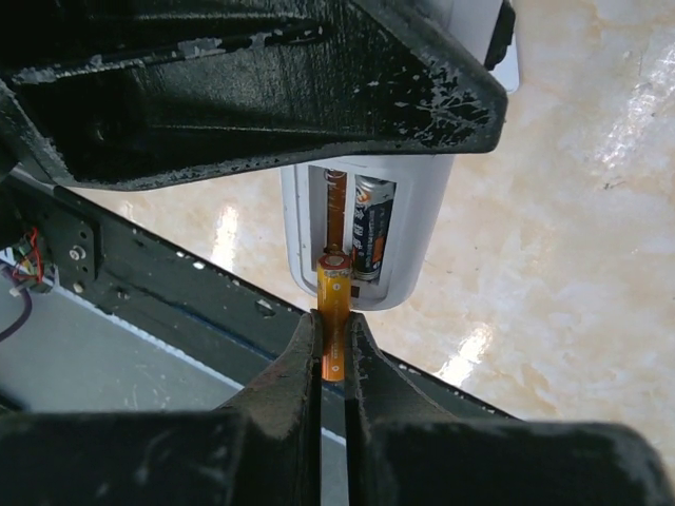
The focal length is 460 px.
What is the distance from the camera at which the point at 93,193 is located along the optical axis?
15.05 inches

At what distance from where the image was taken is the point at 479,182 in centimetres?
26.3

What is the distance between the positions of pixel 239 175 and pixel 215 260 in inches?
3.34

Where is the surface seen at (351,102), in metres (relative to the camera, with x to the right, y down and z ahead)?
(0.002, -0.026, 0.079)

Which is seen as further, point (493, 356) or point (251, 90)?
point (493, 356)

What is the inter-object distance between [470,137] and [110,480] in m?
0.073

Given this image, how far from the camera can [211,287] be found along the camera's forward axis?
0.387 metres

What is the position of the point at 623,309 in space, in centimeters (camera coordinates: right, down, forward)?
(17.4, 3.4, 27.0)

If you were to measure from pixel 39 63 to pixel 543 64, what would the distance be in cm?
22.0

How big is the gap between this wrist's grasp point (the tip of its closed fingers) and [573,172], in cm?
17.0

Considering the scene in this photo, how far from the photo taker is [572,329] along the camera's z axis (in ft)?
0.950

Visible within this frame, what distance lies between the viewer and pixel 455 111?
0.252 feet

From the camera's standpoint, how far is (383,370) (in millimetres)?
94

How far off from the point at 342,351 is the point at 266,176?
226 mm

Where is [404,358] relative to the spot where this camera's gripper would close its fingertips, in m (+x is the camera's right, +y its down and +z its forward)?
(0.052, 0.061, 0.205)

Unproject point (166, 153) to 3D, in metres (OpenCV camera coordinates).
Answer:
(-0.032, -0.019, 0.086)

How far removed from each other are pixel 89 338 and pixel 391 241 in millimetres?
473

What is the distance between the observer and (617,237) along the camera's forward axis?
0.821 ft

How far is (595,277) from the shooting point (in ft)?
0.875

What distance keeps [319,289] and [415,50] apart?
77 mm

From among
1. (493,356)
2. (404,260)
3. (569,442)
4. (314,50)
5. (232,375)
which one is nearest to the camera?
(569,442)

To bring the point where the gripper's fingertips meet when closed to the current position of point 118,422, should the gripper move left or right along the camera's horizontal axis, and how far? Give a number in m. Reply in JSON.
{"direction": "left", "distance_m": 0.016}

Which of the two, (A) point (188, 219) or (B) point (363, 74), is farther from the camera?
(A) point (188, 219)

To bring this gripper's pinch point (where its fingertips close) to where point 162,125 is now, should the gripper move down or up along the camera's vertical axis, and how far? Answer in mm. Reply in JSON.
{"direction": "up", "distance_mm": 45}

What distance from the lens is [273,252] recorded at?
1.133 ft

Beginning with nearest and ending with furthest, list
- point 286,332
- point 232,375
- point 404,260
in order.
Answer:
1. point 404,260
2. point 286,332
3. point 232,375
